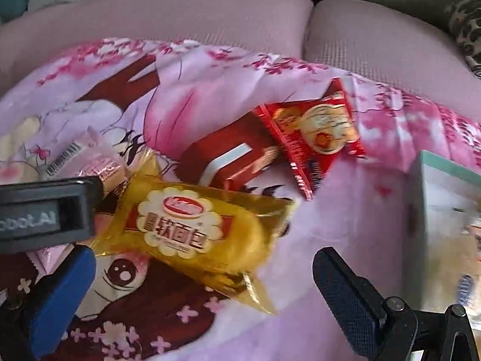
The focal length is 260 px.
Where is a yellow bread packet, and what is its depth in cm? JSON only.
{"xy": [212, 234], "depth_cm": 11.9}
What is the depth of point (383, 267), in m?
0.133
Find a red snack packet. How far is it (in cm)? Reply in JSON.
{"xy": [312, 132], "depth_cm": 16.4}
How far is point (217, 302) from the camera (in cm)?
13.7
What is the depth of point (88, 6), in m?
0.650
